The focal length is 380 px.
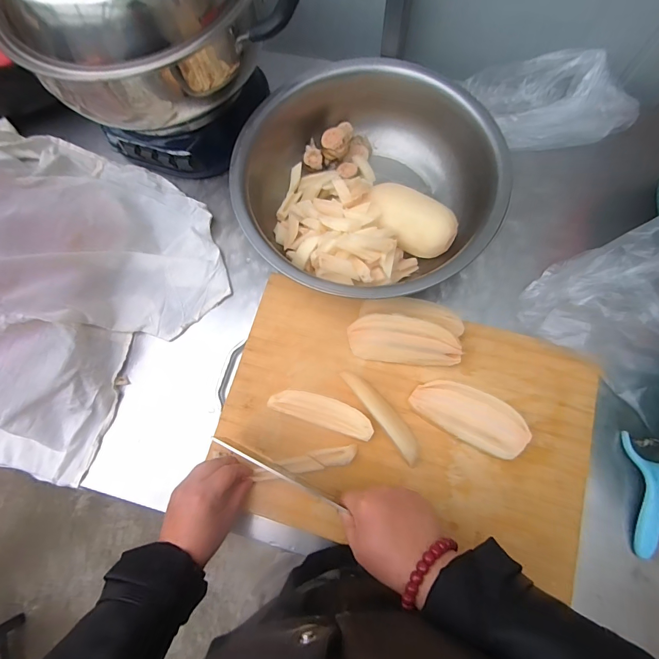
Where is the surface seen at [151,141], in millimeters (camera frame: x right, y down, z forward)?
(-279, -295, 588)

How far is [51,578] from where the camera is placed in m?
1.201

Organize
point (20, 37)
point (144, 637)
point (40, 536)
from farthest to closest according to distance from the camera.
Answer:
point (40, 536), point (20, 37), point (144, 637)

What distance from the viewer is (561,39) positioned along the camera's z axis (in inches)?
27.88

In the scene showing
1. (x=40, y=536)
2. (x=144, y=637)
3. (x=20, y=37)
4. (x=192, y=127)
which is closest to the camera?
(x=144, y=637)

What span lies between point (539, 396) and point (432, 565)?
0.934ft

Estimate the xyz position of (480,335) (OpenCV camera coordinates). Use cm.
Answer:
(21.2, 0.8, 52.6)

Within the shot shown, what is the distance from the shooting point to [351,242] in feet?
1.668

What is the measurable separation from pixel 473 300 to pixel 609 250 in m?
0.171

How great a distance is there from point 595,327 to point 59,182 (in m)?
0.790

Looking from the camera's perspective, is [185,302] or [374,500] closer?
[374,500]

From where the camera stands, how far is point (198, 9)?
1.560 ft

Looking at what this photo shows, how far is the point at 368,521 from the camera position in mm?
354

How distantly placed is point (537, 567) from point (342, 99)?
0.714 meters

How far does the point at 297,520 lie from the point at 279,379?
184 mm

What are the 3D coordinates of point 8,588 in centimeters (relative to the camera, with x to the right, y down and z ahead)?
(-102.4, 82.6, 119.7)

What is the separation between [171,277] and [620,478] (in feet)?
2.264

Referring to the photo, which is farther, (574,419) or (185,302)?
(185,302)

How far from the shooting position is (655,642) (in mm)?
443

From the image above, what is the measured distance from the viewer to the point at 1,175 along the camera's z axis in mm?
523

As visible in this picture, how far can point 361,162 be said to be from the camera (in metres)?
0.602

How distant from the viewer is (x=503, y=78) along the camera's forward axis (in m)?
0.643

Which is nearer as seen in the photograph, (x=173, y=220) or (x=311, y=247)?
(x=311, y=247)
